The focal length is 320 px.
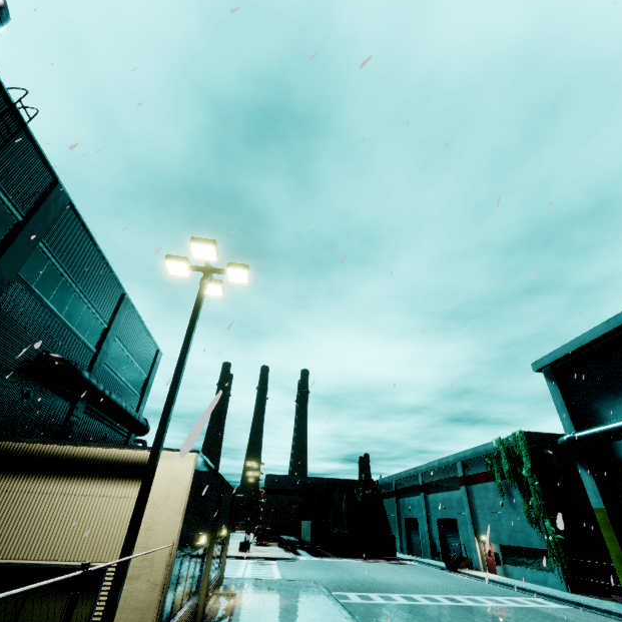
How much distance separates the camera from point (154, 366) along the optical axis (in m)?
26.2

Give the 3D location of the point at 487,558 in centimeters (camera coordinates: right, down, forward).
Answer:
(1720, 2414, 3104)

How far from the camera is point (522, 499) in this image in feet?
90.0

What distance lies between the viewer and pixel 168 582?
7232 mm

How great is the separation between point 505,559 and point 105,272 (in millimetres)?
39674

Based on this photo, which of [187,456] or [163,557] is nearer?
[163,557]

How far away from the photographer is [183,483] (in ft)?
27.1

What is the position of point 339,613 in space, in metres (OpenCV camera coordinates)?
(1.29, 13.86, 14.65)

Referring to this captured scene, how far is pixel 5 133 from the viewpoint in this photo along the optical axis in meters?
11.1

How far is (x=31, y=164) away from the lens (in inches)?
485

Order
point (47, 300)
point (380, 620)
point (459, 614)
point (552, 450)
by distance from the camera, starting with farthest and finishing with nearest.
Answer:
point (552, 450), point (459, 614), point (380, 620), point (47, 300)

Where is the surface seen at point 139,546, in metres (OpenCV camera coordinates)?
(-3.98, 5.47, 7.48)

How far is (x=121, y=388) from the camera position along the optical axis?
21443 millimetres

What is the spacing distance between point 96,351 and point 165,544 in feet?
45.3

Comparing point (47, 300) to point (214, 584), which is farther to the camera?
point (214, 584)

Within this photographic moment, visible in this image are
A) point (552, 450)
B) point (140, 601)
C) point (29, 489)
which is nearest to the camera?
point (140, 601)

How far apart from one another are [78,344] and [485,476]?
3701cm

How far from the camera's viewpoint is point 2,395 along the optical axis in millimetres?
12154

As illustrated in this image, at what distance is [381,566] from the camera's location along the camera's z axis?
34.4 m

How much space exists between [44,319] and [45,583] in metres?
14.2

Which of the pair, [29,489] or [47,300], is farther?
[47,300]

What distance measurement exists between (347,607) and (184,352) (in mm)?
17830

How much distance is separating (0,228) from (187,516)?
11.7 metres
